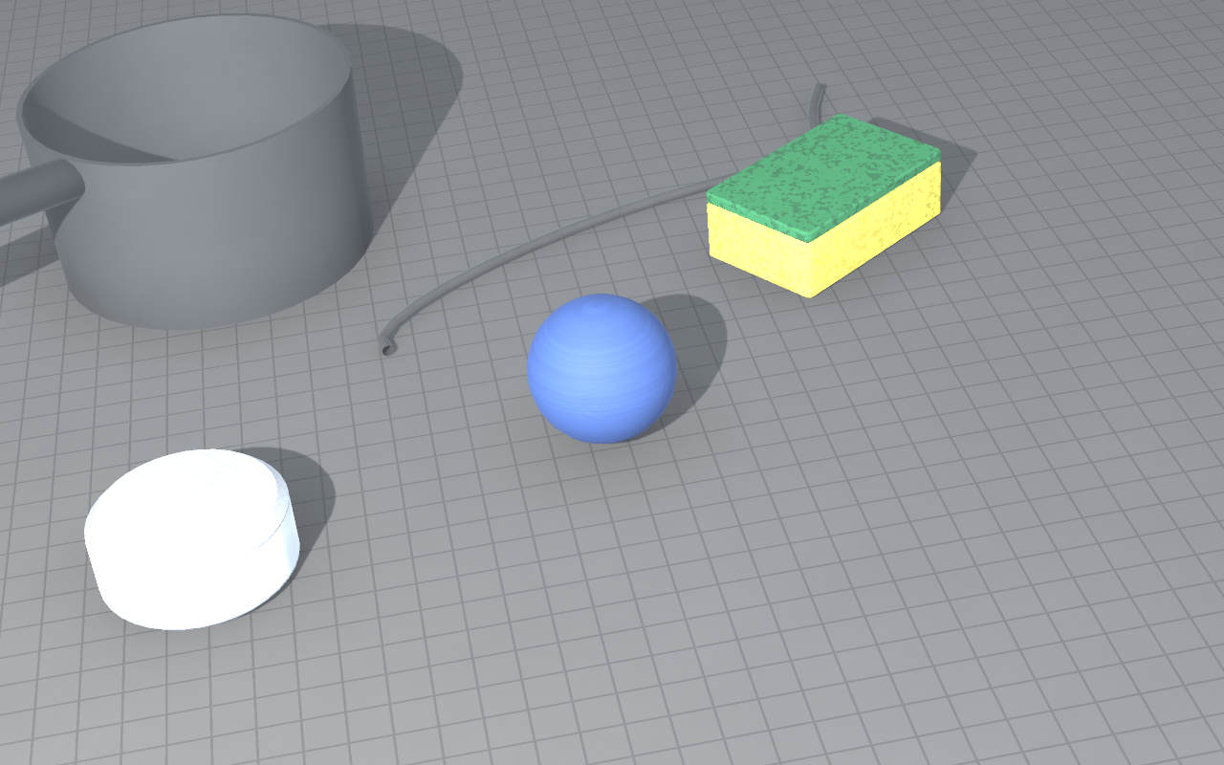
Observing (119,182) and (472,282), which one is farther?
(472,282)

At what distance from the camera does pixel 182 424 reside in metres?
0.951

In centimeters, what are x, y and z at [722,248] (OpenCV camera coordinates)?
(5.6, -6.8, 102.2)

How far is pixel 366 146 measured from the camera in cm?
116.4

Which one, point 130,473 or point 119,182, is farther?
point 119,182

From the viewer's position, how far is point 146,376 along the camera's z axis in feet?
3.237

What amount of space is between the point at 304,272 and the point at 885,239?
293mm

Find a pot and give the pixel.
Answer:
(207,208)

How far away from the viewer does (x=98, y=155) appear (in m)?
1.104

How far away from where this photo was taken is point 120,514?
2.753ft

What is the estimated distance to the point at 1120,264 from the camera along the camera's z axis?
99.8 cm

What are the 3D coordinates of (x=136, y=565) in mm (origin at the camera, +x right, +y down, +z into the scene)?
(-190, 73, 812)

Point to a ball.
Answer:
[601,368]

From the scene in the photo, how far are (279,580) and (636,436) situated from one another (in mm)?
176

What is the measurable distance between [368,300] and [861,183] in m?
0.254

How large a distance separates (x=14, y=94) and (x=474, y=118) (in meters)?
0.302

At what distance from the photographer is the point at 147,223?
982 mm

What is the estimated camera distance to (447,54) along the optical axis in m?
1.257
